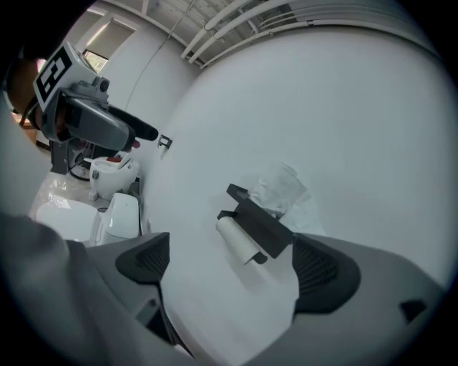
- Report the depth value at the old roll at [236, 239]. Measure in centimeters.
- 19.6 cm
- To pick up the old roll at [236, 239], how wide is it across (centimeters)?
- 4.3 cm
